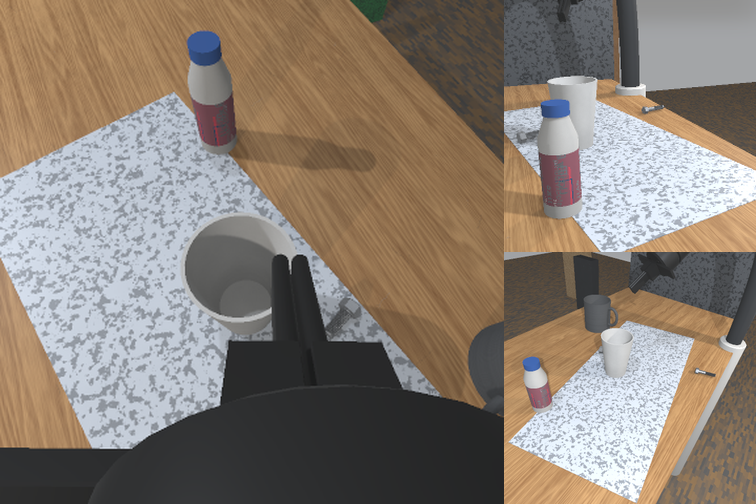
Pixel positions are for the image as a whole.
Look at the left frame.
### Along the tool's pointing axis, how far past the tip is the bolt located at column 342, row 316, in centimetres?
15.3 centimetres

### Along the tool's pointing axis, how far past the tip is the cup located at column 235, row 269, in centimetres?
17.4 centimetres

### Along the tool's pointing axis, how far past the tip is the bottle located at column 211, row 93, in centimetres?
25.9 centimetres

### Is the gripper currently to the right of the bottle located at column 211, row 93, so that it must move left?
yes

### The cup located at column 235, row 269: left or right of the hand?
left

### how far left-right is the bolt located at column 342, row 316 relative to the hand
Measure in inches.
right 2.6 inches

